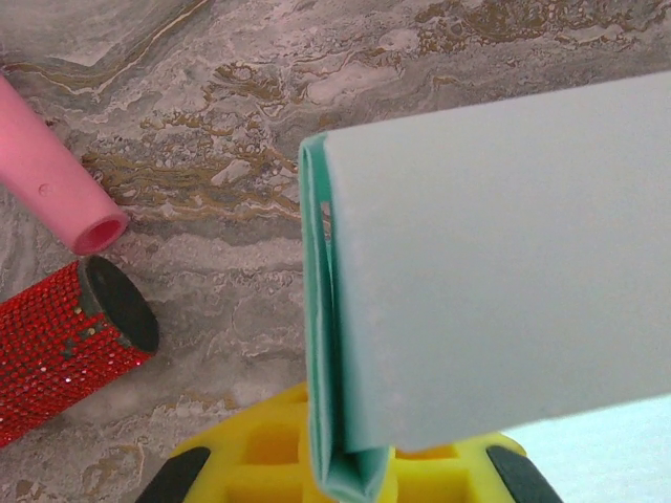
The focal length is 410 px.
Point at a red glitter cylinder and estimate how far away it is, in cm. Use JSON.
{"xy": [82, 327], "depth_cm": 11.4}
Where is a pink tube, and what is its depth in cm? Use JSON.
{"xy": [40, 170], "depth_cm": 14.1}
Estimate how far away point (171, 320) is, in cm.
15.1
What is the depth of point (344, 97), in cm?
17.3
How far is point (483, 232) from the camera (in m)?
0.052
